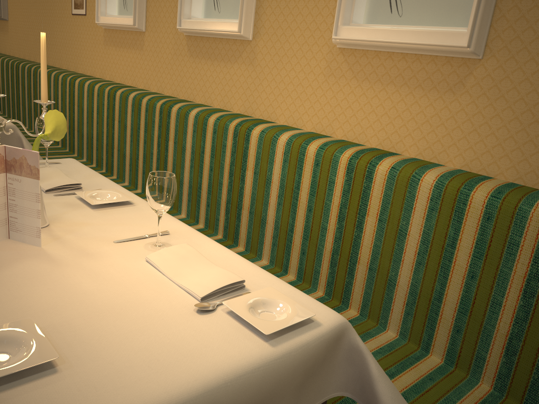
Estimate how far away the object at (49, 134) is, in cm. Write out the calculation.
Edge pixels: (62, 113), (41, 226)
True span ≈ 34.3 cm
Span in the image = √((62 - 41)² + (226 - 113)²) = 115 px
Focal length ≈ 470 px
Distance = focal length · true span / span in the image = 470 · 34.3 / 115 = 140.2 cm
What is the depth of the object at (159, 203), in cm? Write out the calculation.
Edge pixels: (161, 170), (161, 246)
True span ≈ 22.5 cm
Span in the image = 246 - 170 = 76 px
Distance = focal length · true span / span in the image = 470 · 22.5 / 76 = 139.1 cm
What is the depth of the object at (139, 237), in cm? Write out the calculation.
Edge pixels: (113, 242), (169, 231)
True span ≈ 17.9 cm
Span in the image = √((169 - 113)² + (242 - 231)²) = 57 px
Distance = focal length · true span / span in the image = 470 · 17.9 / 57 = 147.6 cm
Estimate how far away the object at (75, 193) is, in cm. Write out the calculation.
Edge pixels: (54, 196), (100, 188)
True span ≈ 18.2 cm
Span in the image = √((100 - 54)² + (196 - 188)²) = 47 px
Distance = focal length · true span / span in the image = 470 · 18.2 / 47 = 182.0 cm
